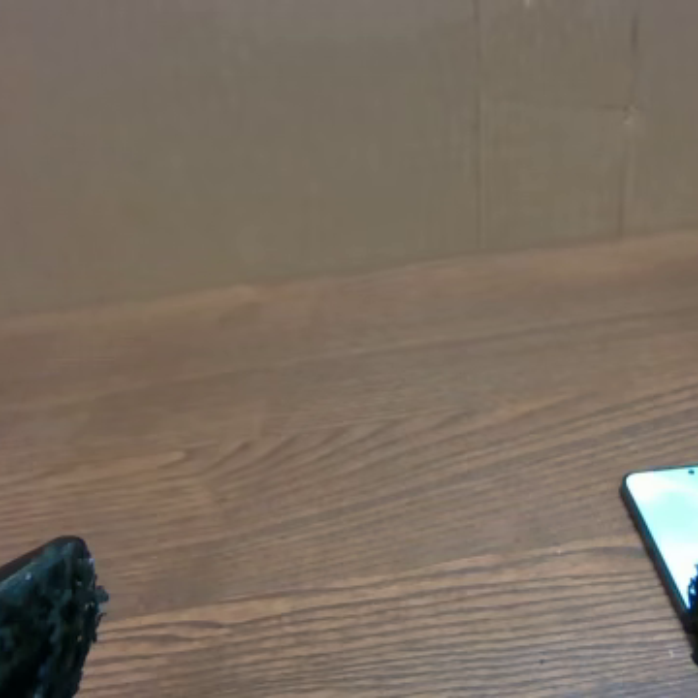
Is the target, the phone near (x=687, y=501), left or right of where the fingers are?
right
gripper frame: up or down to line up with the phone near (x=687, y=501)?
down
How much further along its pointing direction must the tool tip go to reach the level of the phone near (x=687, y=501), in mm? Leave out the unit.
179
